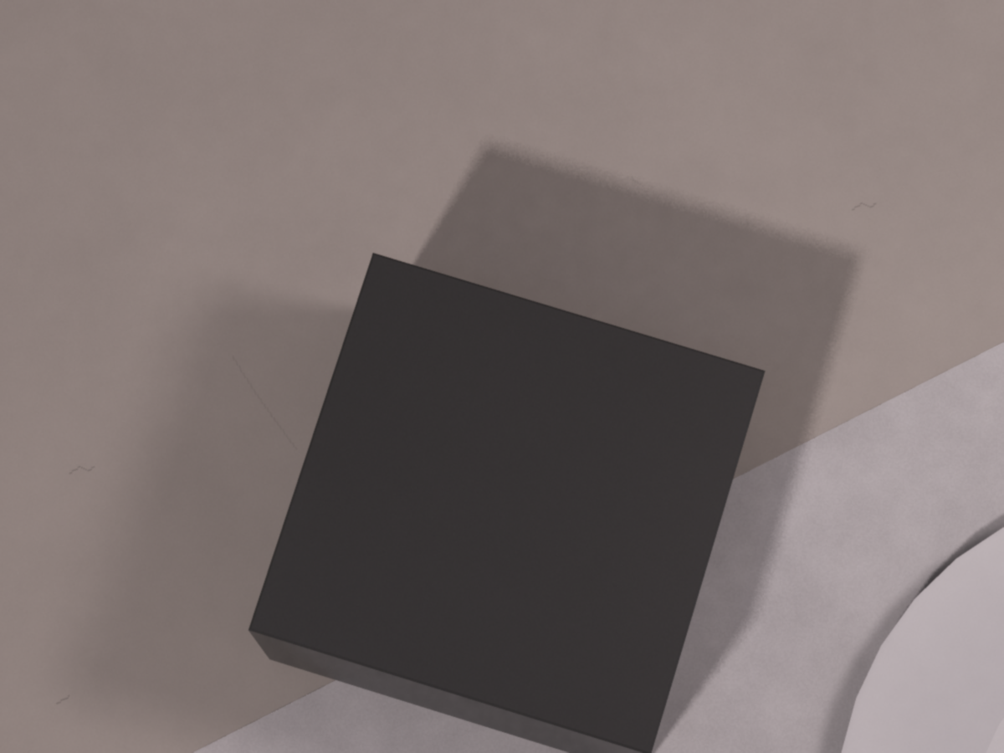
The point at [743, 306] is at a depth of 104 centimeters.
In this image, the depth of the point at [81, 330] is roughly 103 centimeters.
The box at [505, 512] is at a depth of 93 centimeters.
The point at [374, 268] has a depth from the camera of 95 centimeters.
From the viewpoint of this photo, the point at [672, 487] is 93 centimeters away.
